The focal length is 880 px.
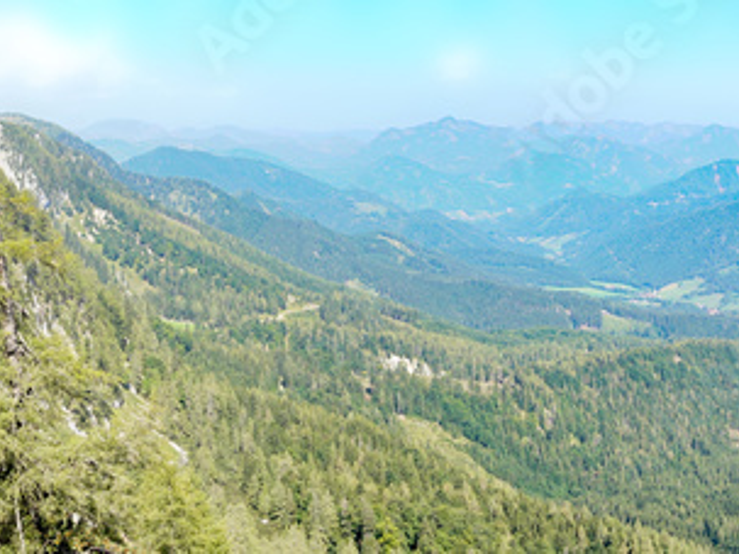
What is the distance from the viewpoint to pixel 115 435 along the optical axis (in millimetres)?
20780

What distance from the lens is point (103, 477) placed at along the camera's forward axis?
2062 cm

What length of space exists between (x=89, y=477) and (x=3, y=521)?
2340mm

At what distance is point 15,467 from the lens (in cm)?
1951

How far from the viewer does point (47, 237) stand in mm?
27503

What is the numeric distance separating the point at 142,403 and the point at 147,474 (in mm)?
1900

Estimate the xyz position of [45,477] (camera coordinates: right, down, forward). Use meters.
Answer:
(-7.69, 4.75, 19.28)

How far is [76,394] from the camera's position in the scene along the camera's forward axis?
21186 millimetres

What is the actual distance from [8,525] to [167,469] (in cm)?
489

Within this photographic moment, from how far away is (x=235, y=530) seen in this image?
64649 mm

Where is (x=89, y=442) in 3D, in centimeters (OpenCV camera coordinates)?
(-680, 399, 1990)

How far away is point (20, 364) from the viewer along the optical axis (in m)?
21.1

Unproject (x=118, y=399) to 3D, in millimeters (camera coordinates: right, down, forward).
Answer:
(-9082, 4349, 29772)

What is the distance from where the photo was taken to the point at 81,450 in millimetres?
19693

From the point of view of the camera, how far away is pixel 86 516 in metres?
20.7

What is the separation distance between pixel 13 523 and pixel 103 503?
2356mm
